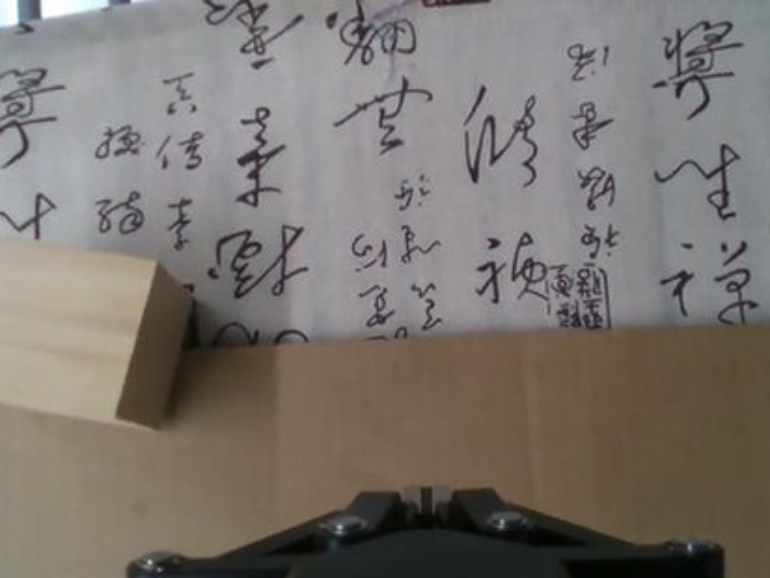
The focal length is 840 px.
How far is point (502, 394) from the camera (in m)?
0.370
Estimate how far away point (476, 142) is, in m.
0.385
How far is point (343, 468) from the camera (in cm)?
36.2
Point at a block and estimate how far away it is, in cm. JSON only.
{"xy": [77, 325], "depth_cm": 30.5}
